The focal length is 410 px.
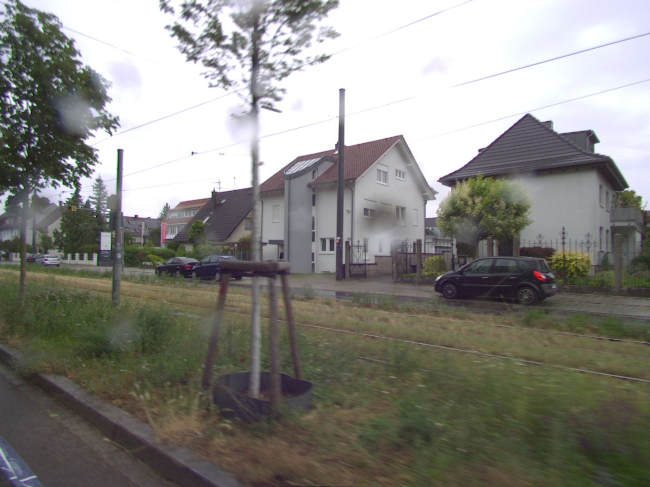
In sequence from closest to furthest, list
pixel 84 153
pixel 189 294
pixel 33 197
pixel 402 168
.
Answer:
1. pixel 33 197
2. pixel 84 153
3. pixel 189 294
4. pixel 402 168

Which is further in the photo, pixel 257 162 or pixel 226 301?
pixel 226 301

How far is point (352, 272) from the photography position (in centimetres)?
2456

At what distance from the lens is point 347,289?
19.7m

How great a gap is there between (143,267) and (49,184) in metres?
33.6

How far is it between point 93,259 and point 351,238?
3525 cm

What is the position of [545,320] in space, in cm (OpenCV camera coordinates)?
(493, 168, 917)

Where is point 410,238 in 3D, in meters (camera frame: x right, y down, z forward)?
(7.67, -0.43, 36.42)

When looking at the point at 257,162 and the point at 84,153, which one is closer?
the point at 257,162

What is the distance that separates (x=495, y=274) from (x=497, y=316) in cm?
488

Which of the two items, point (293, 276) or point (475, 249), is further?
point (293, 276)

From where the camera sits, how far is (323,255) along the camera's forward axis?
31776 millimetres

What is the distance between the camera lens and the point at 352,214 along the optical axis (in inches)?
1182

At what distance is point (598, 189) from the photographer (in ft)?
76.3

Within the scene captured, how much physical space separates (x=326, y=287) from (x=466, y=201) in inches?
332

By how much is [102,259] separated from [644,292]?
52454 millimetres

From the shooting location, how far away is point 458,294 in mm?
15249

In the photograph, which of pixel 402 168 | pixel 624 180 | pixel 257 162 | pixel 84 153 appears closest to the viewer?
pixel 257 162

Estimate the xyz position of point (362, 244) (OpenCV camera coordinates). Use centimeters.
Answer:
(280, 6, 3059)

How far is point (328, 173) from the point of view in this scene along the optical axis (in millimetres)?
32429

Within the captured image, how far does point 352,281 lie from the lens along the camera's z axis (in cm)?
2370

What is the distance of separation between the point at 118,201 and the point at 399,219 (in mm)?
28685

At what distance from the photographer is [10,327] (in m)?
7.15
